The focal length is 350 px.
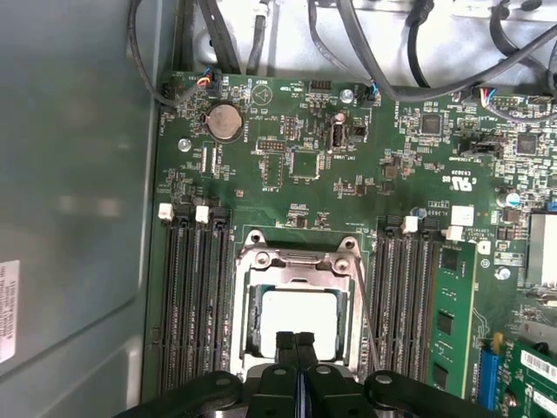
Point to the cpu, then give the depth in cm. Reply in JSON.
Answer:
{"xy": [299, 309], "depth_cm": 19.7}

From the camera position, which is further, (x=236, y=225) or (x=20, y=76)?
(x=236, y=225)

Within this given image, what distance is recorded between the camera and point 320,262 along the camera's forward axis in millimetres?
201

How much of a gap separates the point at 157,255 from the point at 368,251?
0.125 metres

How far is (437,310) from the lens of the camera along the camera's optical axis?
19.5 cm

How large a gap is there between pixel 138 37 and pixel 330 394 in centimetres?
18.3

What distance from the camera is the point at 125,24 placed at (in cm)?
16.2

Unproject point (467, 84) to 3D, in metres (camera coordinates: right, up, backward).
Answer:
(0.109, 0.073, -0.195)

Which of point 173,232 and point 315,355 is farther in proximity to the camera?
point 173,232

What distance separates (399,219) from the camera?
0.192m

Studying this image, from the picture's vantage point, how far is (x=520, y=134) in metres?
0.205

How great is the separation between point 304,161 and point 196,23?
11.5cm

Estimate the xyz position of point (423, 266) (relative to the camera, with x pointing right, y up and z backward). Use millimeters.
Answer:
(86, -32, -202)

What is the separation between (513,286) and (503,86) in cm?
12.5

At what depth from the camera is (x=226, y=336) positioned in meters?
0.206

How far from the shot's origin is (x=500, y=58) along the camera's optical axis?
217mm

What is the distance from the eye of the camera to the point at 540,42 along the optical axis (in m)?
0.185

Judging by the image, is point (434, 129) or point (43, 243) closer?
point (43, 243)
